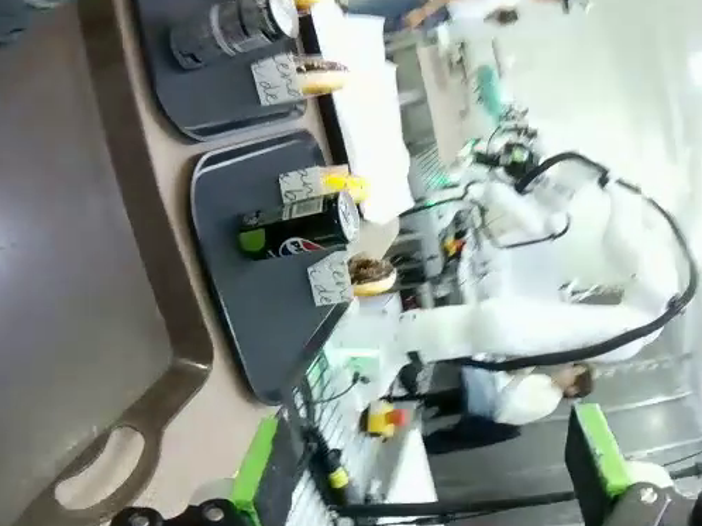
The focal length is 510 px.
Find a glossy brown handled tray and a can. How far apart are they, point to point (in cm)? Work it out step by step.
Glossy brown handled tray: pixel (75, 334), depth ≈ 27.5 cm
Can: pixel (316, 223), depth ≈ 47.2 cm
Gap in the image plane ≈ 15.3 cm
Depth gap = 47.2 - 27.5 = 19.7 cm
Straight-line distance = sqrt(gap in the image plane^2 + depth gap^2) = sqrt(15.3^2 + 19.7^2) = 24.9 cm
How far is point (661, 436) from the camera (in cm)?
337.3
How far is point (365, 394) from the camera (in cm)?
119.1
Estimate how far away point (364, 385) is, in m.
1.179
